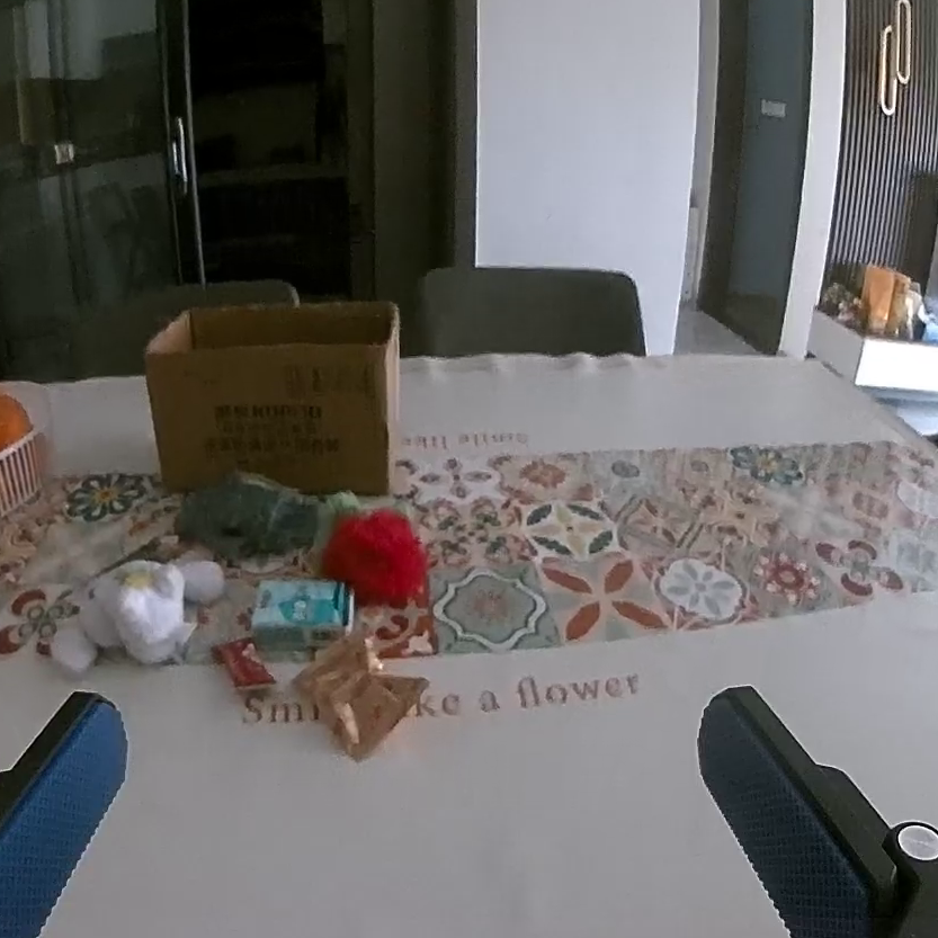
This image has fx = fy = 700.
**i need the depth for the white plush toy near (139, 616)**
The white plush toy near (139, 616) sits about 45.0 cm away.

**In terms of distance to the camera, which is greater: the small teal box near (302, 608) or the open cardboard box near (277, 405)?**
The open cardboard box, by depth.

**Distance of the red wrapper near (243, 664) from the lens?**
46.7 cm.

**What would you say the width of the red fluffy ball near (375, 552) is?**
My estimate is 8.2 cm.

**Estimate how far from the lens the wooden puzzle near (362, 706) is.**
I'd estimate 43.0 cm.

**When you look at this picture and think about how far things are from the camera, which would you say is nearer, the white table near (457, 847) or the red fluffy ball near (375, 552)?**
I'd say the white table.

